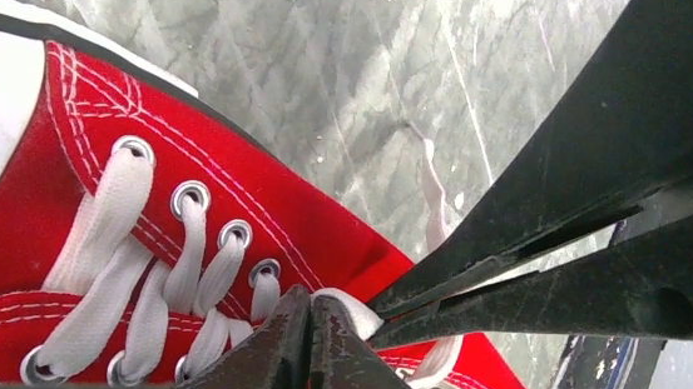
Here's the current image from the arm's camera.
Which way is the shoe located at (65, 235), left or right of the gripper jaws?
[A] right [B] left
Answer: [B]
